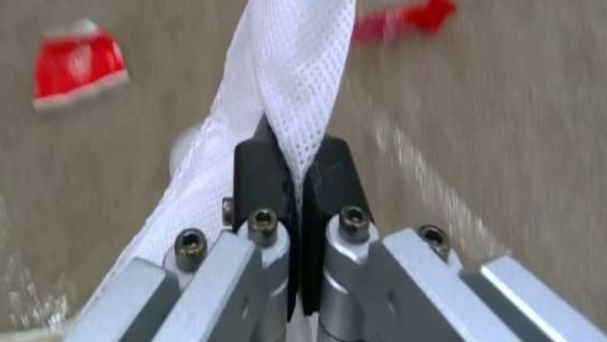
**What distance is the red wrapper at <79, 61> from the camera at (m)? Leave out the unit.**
0.655

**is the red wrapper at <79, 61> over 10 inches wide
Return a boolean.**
False

